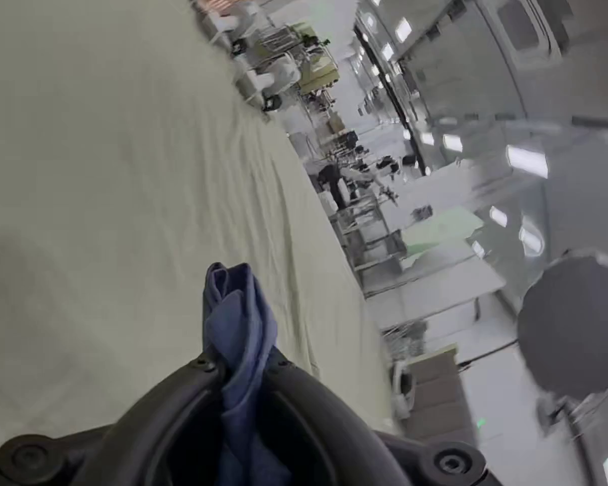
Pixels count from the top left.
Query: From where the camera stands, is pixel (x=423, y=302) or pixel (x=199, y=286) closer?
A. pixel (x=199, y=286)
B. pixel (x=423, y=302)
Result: A. pixel (x=199, y=286)
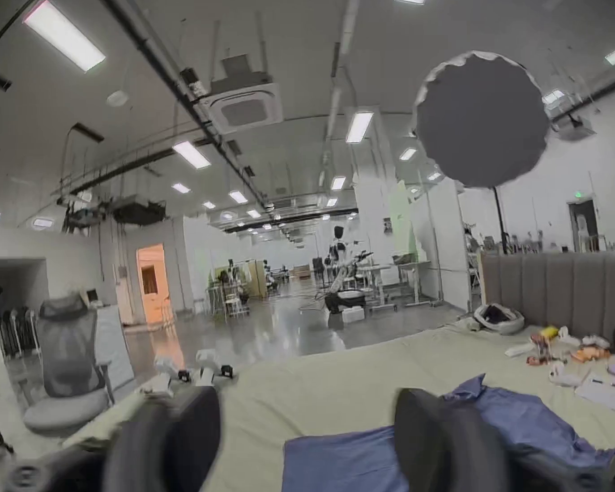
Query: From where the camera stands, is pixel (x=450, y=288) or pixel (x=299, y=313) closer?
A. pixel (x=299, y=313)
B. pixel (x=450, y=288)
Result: B. pixel (x=450, y=288)
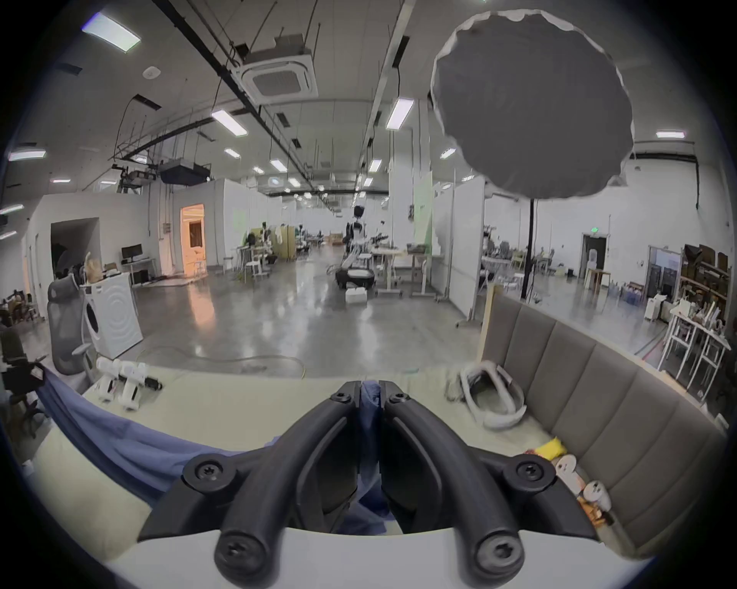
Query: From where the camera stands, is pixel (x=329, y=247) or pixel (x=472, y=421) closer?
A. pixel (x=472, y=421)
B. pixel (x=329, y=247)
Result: A. pixel (x=472, y=421)
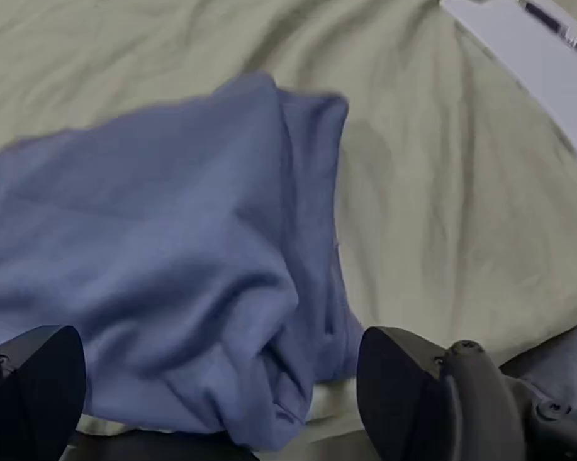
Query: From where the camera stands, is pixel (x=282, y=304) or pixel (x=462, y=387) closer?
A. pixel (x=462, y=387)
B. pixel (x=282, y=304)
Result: A. pixel (x=462, y=387)
